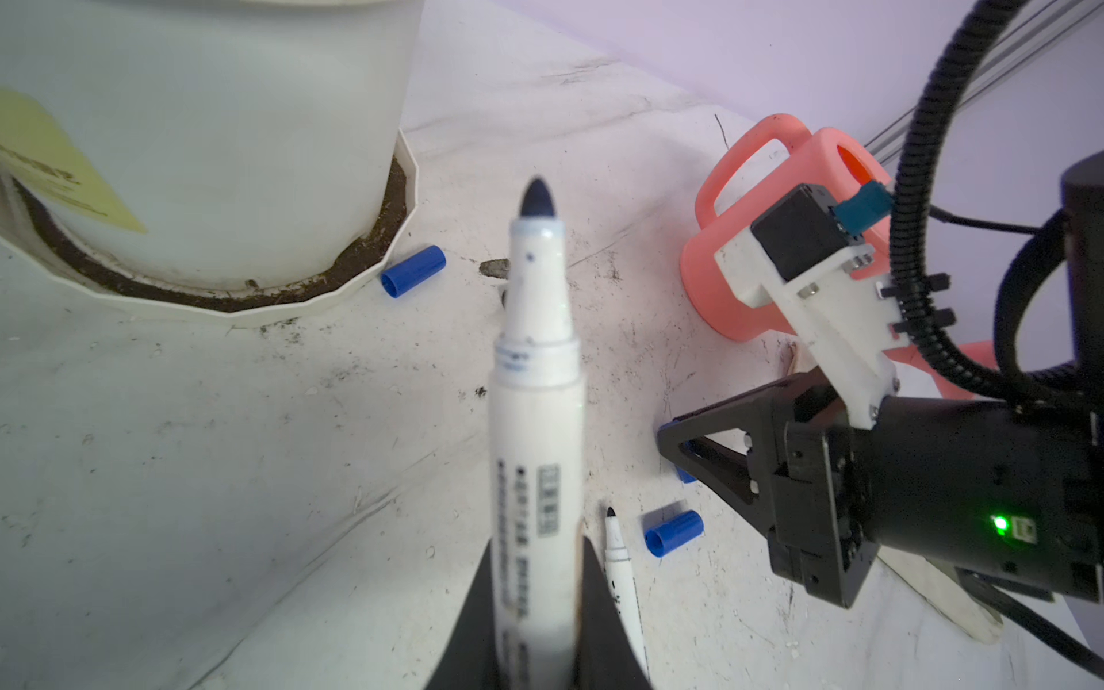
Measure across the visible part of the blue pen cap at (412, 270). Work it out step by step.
True size ≈ 3.6 cm
Edges: (384, 288), (442, 252)
Size in pixels = √((442 - 384)² + (288 - 252)²) = 68 px
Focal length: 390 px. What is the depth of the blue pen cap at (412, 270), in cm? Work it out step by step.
Distance = focal length × true size / size in pixels = 390 × 3.6 / 68 = 20.6 cm
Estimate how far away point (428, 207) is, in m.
0.236
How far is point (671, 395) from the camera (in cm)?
26.4
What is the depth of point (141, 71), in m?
0.084
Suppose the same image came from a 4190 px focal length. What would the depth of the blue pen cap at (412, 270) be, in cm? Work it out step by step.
Distance = focal length × true size / size in pixels = 4190 × 3.6 / 68 = 221.8 cm
